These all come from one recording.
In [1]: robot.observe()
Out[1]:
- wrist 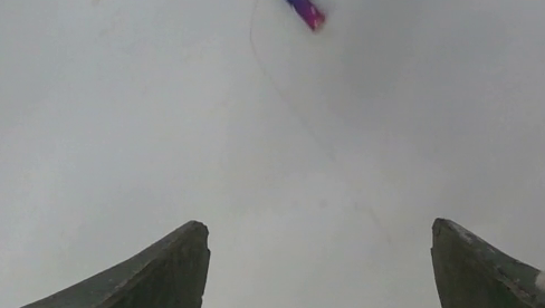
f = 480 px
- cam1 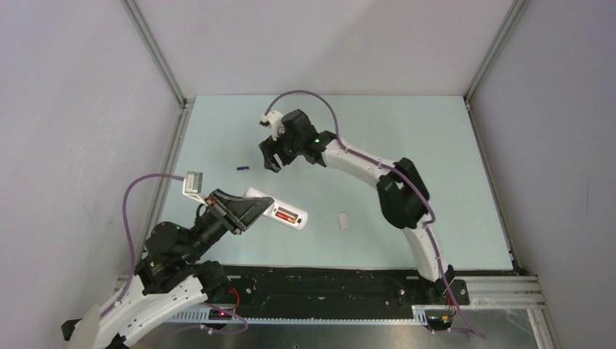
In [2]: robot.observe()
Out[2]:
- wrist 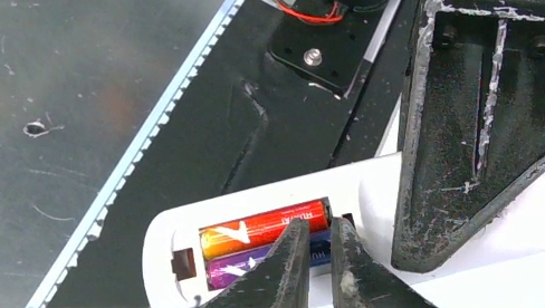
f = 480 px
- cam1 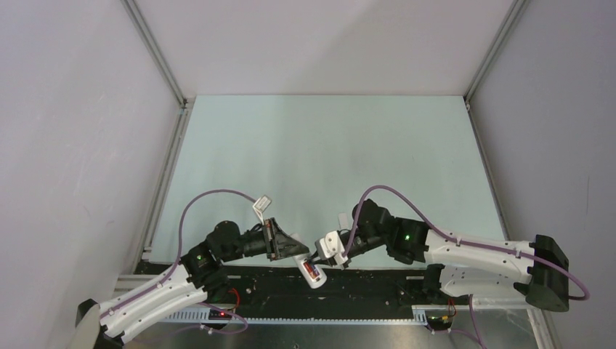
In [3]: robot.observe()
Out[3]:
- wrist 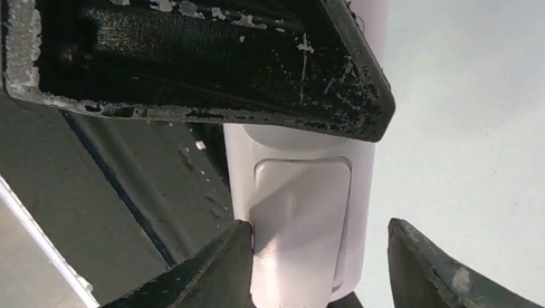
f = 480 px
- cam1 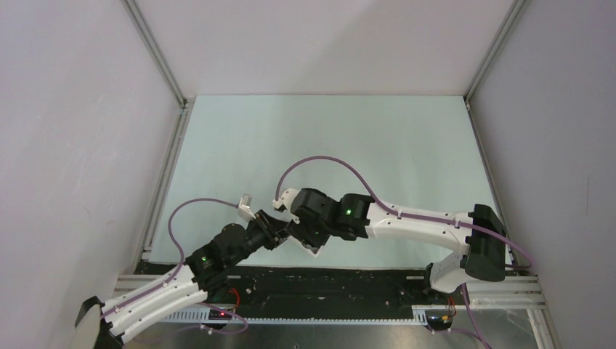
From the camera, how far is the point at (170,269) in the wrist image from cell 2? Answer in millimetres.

Looks like 165 mm.

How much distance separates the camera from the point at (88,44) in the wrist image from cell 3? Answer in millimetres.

The depth is 98 mm.

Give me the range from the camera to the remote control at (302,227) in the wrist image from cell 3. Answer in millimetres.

148 mm from the camera.

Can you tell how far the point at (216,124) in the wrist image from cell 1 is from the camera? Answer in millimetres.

I'd estimate 284 mm.

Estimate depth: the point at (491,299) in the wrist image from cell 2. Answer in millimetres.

Estimated at 332 mm.

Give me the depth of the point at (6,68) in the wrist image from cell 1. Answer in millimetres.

It's about 328 mm away.

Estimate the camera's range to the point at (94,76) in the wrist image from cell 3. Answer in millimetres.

The point at (94,76) in the wrist image from cell 3 sits about 99 mm away.

